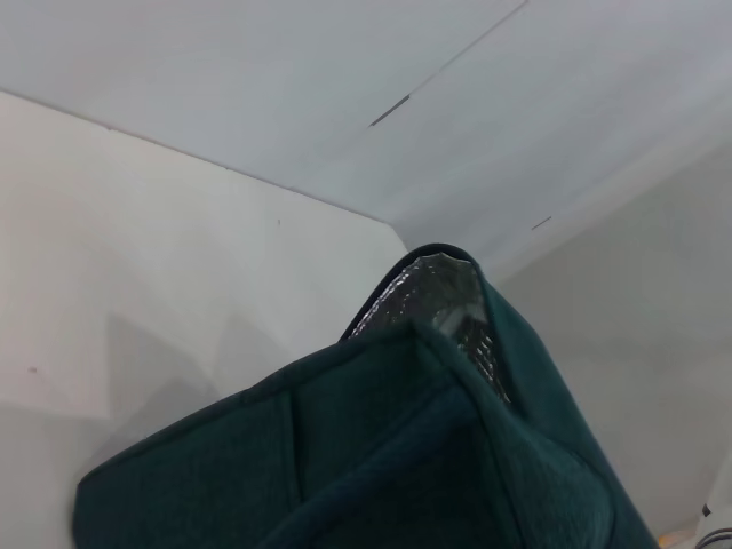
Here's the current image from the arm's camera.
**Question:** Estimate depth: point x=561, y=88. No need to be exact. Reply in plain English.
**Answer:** Point x=561, y=88 is at a depth of 75 cm.

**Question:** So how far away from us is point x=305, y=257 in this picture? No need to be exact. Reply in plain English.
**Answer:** From where the picture was taken, point x=305, y=257 is about 64 cm away.

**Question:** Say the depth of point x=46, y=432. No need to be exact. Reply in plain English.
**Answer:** Point x=46, y=432 appears at a camera distance of 30 cm.

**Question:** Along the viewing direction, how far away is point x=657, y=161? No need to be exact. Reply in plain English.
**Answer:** The distance between the lens and point x=657, y=161 is 125 cm.

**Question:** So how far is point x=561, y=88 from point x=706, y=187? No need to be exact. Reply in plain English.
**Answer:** distance from point x=561, y=88 to point x=706, y=187 is roughly 81 cm

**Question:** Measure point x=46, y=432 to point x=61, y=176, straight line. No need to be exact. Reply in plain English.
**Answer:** Between point x=46, y=432 and point x=61, y=176, the distance is 17 cm.

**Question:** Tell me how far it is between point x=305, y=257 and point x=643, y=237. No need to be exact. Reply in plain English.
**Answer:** Measured point to point, point x=305, y=257 and point x=643, y=237 are 103 cm apart.

